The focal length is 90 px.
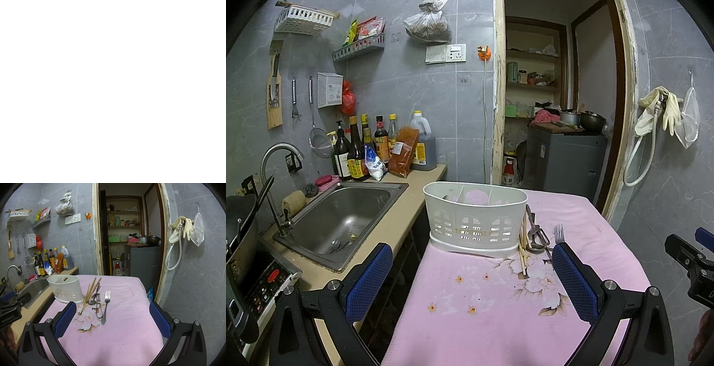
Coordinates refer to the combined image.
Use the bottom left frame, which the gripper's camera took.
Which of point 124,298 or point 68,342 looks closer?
point 68,342

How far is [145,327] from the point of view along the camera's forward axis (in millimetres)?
243

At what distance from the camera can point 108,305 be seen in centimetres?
36.2

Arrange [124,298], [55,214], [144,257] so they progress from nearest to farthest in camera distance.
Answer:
[124,298] < [55,214] < [144,257]

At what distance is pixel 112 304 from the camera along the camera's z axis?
0.37 metres

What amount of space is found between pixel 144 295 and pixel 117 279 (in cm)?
21.7

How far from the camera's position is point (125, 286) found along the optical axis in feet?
1.60

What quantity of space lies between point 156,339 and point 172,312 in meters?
0.85

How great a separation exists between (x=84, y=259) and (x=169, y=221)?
938 millimetres

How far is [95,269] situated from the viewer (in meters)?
0.86

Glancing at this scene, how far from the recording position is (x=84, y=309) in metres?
0.34

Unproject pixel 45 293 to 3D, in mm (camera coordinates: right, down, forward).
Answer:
(-430, 109, 435)

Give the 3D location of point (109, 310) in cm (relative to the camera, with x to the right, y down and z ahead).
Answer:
(-1.1, 13.8, 33.5)

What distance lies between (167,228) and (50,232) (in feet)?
4.03

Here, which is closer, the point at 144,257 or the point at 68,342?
the point at 68,342

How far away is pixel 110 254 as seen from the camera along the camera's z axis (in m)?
1.80

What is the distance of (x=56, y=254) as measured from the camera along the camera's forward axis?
76.9 cm
